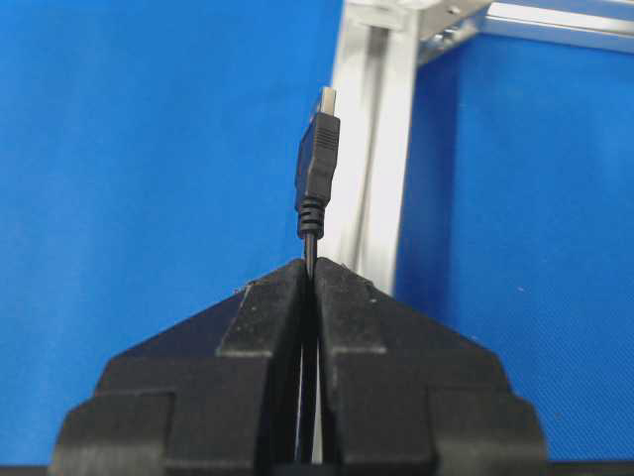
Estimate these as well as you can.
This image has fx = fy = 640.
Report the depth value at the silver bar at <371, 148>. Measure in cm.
22.1 cm or so.
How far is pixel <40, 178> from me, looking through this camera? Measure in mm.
237 mm or so.
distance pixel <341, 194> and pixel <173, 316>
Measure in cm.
Somewhere around 7.0 cm.
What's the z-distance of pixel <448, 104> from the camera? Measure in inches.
Looks like 10.2 in.
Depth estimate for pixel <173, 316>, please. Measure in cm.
Its depth is about 21.9 cm.
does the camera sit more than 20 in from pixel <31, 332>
no
